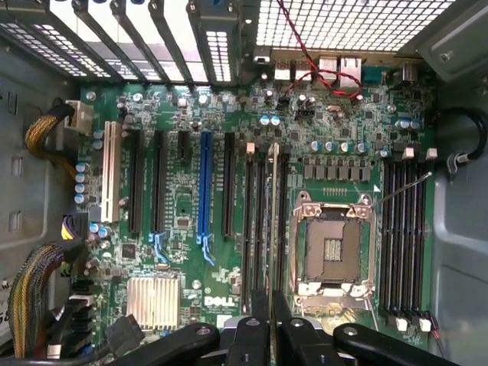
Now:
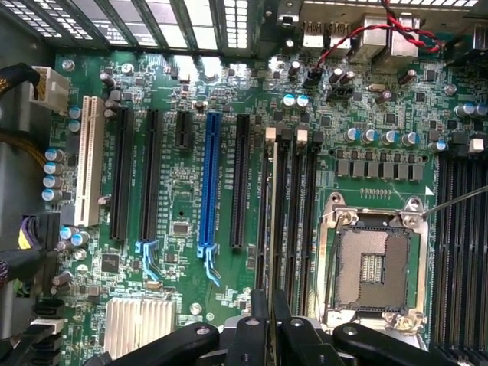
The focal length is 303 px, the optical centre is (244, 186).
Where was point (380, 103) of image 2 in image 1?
[337, 120]
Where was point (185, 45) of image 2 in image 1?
[182, 78]
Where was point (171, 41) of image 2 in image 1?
[171, 76]
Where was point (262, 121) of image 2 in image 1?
[245, 136]
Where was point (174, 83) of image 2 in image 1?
[175, 108]
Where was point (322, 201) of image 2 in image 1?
[293, 198]
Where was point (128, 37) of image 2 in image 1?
[137, 73]
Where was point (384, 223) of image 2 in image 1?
[342, 214]
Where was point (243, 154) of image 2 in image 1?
[230, 163]
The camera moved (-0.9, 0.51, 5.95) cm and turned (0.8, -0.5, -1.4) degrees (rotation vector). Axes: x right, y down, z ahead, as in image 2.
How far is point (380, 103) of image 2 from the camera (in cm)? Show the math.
In image 1: (337, 120)
Lens distortion: small
Corrected for the turn = (337, 120) rotated by (-0.8, 0.5, 1.4) degrees = (341, 127)
Parallax in x = 341 - 380 = -39 px
Pixels from centre = 341 - 244 = 97 px
Depth = (focal length * move right - pixels from centre * move ahead) / parallax = (303 * (-0.9) - 97 * 5.95) / (-39) = (-272.7 - 577.15) / (-39) = -849.85 / (-39) = 21.8 cm
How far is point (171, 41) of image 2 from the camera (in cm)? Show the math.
In image 1: (171, 76)
Lens distortion: small
Corrected for the turn = (171, 76) rotated by (-0.8, 0.5, 1.4) degrees = (177, 79)
Parallax in y = 79 - 41 = 38 px
Pixels from centre = 79 - 186 = -107 px
Depth = (focal length * move down - pixels from centre * move ahead) / parallax = (303 * 0.51 - (-107) * 5.95) / 38 = (154.53 - (-636.65)) / 38 = 791.18 / 38 = 20.8 cm
